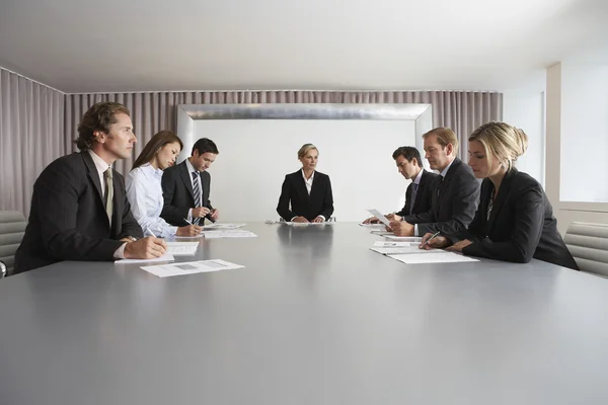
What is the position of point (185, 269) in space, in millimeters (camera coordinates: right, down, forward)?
(-363, 207, 1454)

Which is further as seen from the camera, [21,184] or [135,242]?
[21,184]

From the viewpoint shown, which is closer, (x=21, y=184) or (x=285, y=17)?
(x=285, y=17)

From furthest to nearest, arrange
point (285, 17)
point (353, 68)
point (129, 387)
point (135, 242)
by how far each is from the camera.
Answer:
point (353, 68) > point (285, 17) > point (135, 242) > point (129, 387)

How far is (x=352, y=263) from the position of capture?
1.65 m

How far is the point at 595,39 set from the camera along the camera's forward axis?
4.54 metres

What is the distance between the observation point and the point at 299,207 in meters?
4.86

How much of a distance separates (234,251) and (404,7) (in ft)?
8.59

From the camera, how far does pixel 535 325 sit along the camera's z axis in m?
0.85

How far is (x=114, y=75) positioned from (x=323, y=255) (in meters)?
4.86

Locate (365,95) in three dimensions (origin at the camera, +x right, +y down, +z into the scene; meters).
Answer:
(0.86, -1.50, 6.64)

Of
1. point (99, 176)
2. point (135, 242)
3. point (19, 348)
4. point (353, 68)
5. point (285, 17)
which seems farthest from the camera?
point (353, 68)

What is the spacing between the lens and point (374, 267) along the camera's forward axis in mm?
1556

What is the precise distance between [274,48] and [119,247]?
137 inches

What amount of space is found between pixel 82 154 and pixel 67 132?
5.47m

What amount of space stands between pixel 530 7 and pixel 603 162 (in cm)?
265

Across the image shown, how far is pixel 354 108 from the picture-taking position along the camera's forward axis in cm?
653

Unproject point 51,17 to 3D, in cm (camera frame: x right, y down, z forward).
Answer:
(-207, -152, 387)

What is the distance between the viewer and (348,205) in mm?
6648

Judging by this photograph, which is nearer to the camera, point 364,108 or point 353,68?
point 353,68

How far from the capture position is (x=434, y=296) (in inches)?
43.6

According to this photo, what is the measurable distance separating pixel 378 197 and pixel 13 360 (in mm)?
6167

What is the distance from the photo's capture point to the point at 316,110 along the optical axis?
21.4 feet
